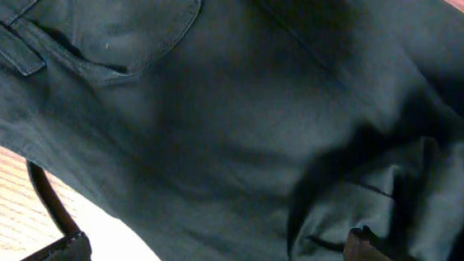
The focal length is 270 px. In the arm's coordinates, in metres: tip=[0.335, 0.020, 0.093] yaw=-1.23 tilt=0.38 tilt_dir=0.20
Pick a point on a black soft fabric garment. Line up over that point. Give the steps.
Black soft fabric garment: at (251, 122)
Where the gripper would land: (202, 184)
Gap right in the image ≈ 0.035 m
Gap up in the image ≈ 0.046 m
Image right, in the arm's axes = (cos(yaw), sin(yaw)) = (cos(-1.23), sin(-1.23)) = (0.334, -0.942)
Image up, in the arm's axes = (-sin(yaw), cos(yaw)) = (0.942, 0.334)
Move = gap right * image right + gap up * image up = 0.035 * (0.334, -0.942) + 0.046 * (0.942, 0.334) = (0.055, -0.018) m
Target = tip + move = (0.335, 0.020) + (0.055, -0.018) = (0.390, 0.002) m
Length of the move = sqrt(0.055^2 + (-0.018)^2) = 0.058 m
Lined up already (within 0.02 m)? 0.058 >= 0.02, so no
